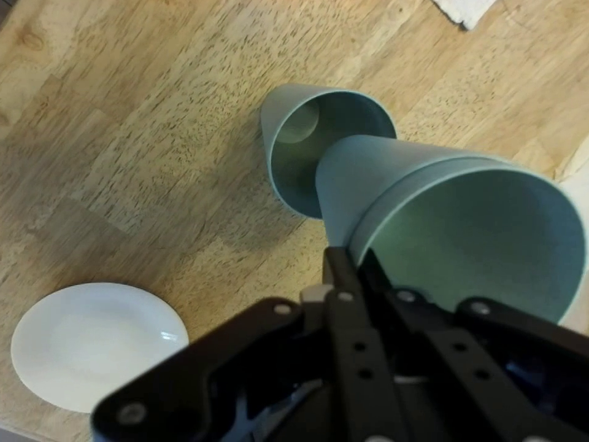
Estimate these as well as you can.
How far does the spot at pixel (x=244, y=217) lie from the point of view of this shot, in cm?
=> 44.2 cm.
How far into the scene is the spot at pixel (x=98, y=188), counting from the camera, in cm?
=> 39.5 cm.
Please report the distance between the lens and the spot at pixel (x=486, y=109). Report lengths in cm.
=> 45.3 cm.
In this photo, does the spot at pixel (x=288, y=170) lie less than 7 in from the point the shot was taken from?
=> No.
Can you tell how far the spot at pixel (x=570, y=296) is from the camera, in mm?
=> 175 mm.
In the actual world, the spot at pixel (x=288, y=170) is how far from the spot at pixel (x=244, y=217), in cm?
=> 10.1 cm.
